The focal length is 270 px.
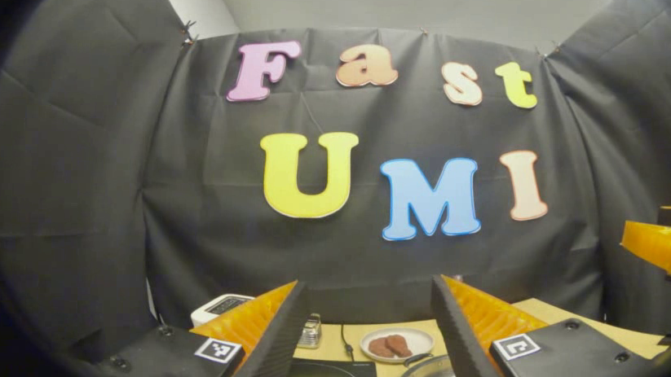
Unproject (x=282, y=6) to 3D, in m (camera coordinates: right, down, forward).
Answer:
(-0.600, -2.025, 1.945)

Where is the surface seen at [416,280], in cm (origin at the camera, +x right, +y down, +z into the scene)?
(27.3, 37.4, 83.3)

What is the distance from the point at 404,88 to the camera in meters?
0.969

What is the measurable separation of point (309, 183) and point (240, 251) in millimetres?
373

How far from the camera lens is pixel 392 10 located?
192.0cm

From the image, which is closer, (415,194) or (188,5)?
(415,194)

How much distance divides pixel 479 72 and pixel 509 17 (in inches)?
67.71

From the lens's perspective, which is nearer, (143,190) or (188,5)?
(143,190)

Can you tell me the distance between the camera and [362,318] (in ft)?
2.745

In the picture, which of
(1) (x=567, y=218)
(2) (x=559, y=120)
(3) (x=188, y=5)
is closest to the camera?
(1) (x=567, y=218)

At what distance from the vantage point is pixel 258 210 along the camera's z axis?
88.4cm

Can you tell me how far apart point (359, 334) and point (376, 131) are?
830 millimetres

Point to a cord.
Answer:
[347,348]

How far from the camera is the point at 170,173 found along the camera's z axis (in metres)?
0.896

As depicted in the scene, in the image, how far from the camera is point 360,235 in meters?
0.867

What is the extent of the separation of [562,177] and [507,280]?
0.527 meters

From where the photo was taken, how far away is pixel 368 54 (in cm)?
102.2

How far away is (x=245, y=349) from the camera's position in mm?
79
